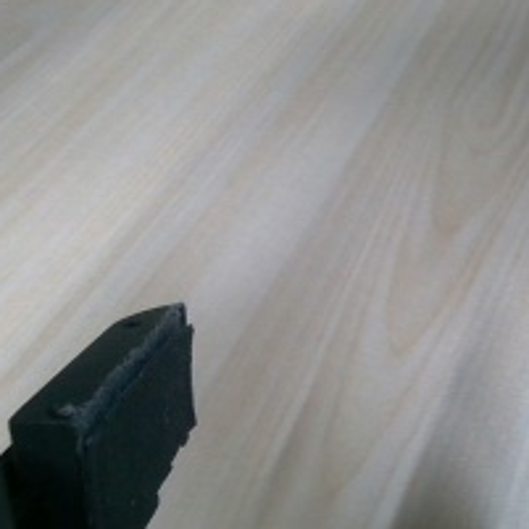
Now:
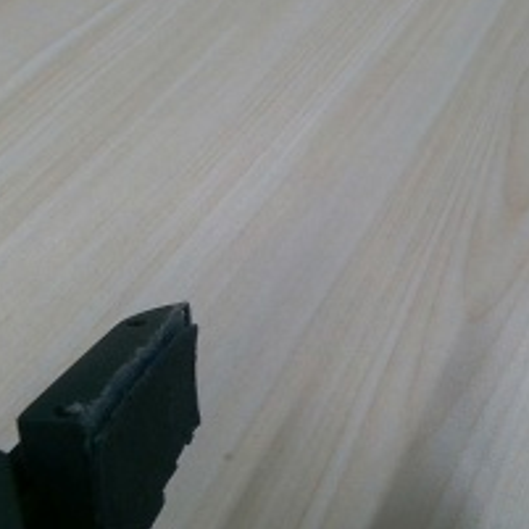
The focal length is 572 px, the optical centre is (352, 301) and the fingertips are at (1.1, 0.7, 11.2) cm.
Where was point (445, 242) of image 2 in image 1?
[369, 270]
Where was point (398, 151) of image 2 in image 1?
[322, 176]
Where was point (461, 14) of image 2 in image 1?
[393, 26]
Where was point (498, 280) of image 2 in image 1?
[425, 307]
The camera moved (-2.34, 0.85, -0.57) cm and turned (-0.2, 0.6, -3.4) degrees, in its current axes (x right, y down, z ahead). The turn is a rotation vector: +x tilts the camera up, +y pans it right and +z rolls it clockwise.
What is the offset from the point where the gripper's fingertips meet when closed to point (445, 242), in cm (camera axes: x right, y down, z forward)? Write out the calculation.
In image 1: (369, 270)
Lens distortion: small
Without the rotation = (369, 270) rotated by (0.2, -0.6, 3.4) degrees = (365, 269)
Parallax in x = 365 − 445 = -80 px
Pixels from centre = 365 − 352 = 13 px
Depth = (focal length × move right − pixels from centre × move ahead) / parallax = (572 × (-2.34) − 13 × (-0.57)) / (-80) = (-1338.48 − (-7.41)) / (-80) = -1331.07 / (-80) = 16.6 cm
Right of the camera = (x − centre x) × depth / focal length = (445 − 352) × 16.6 / 572 = 2.7 cm
Down from the camera = (y − centre y) × depth / focal length = (242 − 301) × 16.6 / 572 = -1.7 cm
Offset = (right, down, depth) − fingertips = (2.7, -1.7, 16.6) − (1.1, 0.7, 11.2) = (1.6, -2.4, 5.4) cm
Between the fingers? no
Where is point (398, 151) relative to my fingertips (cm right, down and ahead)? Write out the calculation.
In image 1: (322, 176)
Lens distortion: small
Without the rotation = (322, 176) rotated by (0.2, -0.6, 3.4) degrees = (324, 172)
Parallax in x = 324 − 398 = -74 px
Pixels from centre = 324 − 352 = -28 px
Depth = (focal length × move right − pixels from centre × move ahead) / parallax = (572 × (-2.34) − (-28) × (-0.57)) / (-74) = (-1338.48 − 15.96) / (-74) = -1354.44 / (-74) = 18.3 cm
Right of the camera = (x − centre x) × depth / focal length = (398 − 352) × 18.3 / 572 = 1.5 cm
Down from the camera = (y − centre y) × depth / focal length = (151 − 301) × 18.3 / 572 = -4.8 cm
Offset = (right, down, depth) − fingertips = (1.5, -4.8, 18.3) − (1.1, 0.7, 11.2) = (0.4, -5.5, 7.1) cm
Between the fingers? no
